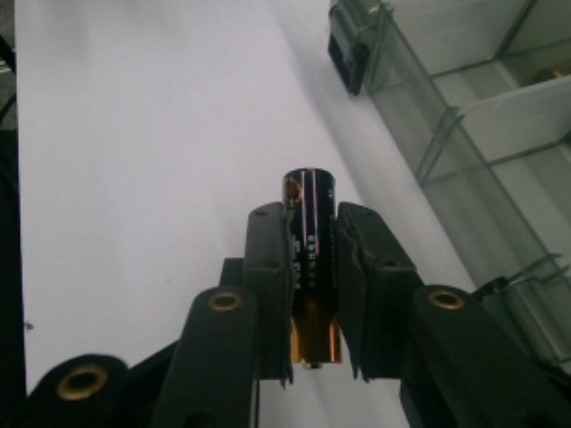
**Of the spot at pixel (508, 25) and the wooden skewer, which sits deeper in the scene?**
I can't find the wooden skewer in this picture.

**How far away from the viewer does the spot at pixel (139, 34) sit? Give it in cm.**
~19.4 centimeters.

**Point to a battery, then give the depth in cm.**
(310, 239), 9.7 centimeters

